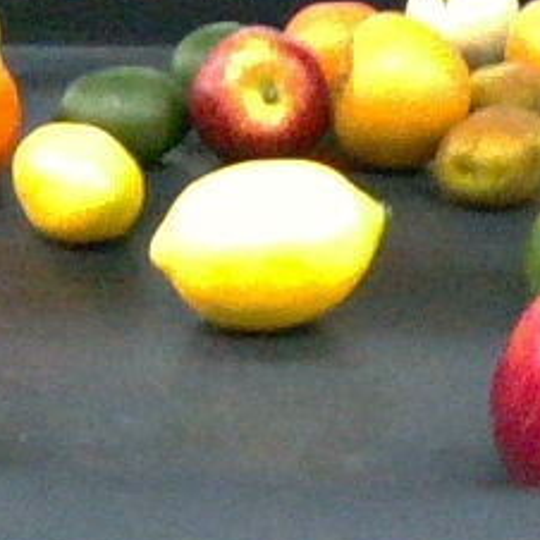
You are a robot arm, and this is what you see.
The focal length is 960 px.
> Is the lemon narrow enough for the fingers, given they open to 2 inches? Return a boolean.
false
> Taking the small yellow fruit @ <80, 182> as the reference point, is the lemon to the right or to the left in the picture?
right
